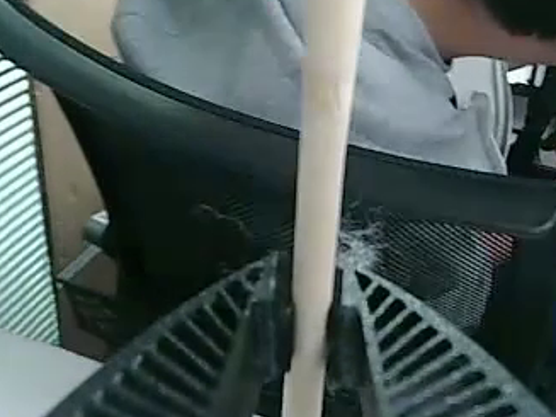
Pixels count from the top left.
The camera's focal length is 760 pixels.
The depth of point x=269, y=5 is 45 cm.
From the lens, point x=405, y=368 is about 10 cm away.
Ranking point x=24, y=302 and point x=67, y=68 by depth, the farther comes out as point x=24, y=302.
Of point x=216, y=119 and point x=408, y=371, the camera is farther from point x=216, y=119.
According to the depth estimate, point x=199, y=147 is 43 cm from the camera.
